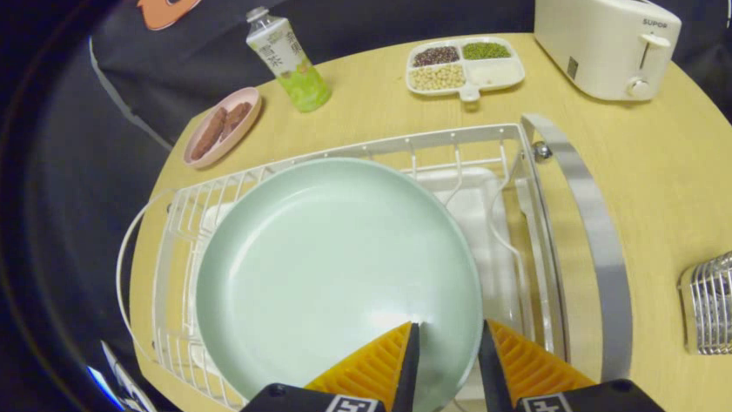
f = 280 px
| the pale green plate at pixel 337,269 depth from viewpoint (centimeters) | 19.9 |
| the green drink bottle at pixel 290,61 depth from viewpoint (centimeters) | 33.8 |
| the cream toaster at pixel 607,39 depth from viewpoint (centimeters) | 15.7 |
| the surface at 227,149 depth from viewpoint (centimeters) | 45.2 |
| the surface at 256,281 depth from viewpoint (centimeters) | 22.0 |
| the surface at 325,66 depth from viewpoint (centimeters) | 50.5 |
